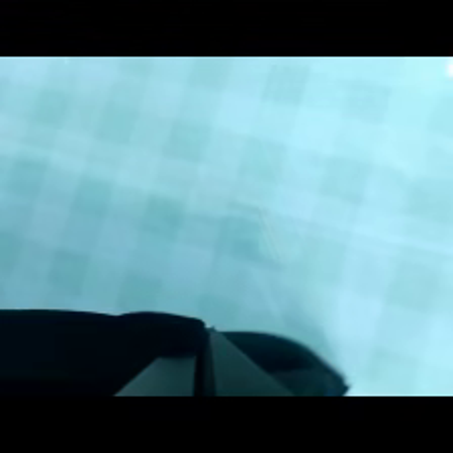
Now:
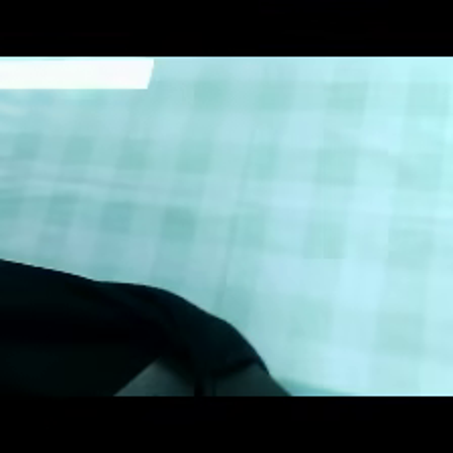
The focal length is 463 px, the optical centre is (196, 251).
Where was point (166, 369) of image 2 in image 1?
on the gripper
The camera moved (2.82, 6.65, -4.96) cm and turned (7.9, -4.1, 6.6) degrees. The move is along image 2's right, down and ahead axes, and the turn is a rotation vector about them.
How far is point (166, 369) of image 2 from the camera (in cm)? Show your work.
In image 1: it moves with the camera, so can't triangulate
Depth by eye ≈ 14.9 cm
